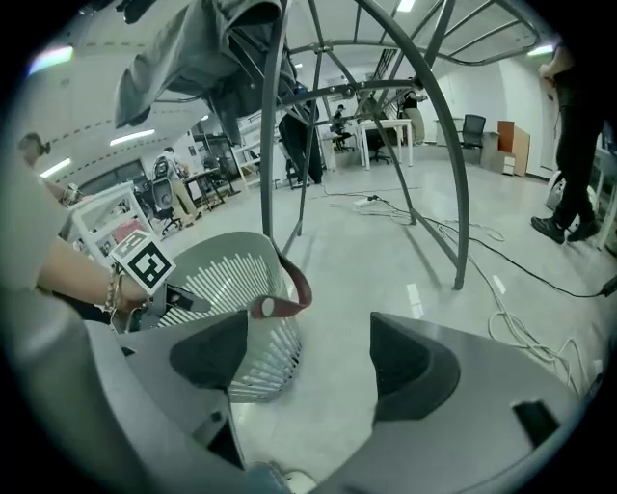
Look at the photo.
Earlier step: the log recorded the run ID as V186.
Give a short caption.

Gripper view of a busy indoor workspace

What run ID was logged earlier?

The run ID logged earlier was V186.

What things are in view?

Basket, metal rack, clothing, chairs, desks, cables, people

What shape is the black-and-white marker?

Square

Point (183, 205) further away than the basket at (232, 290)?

yes

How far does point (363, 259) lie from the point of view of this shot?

about 57.6 cm

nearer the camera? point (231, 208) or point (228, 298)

point (228, 298)

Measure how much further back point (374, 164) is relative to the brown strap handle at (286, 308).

about 244.4 cm

